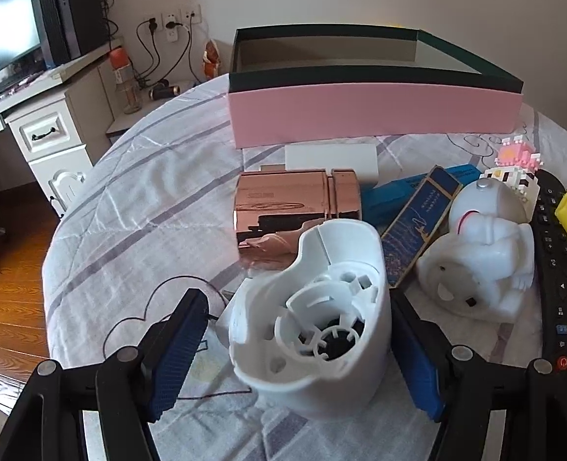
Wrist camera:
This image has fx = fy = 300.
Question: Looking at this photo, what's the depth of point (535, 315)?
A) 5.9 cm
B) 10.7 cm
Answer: B) 10.7 cm

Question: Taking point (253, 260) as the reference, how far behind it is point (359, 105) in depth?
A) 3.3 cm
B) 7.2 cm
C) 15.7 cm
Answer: B) 7.2 cm

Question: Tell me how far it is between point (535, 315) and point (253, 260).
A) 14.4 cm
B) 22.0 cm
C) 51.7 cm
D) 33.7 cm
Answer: A) 14.4 cm

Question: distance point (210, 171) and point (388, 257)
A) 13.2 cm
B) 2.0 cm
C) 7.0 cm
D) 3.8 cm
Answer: A) 13.2 cm

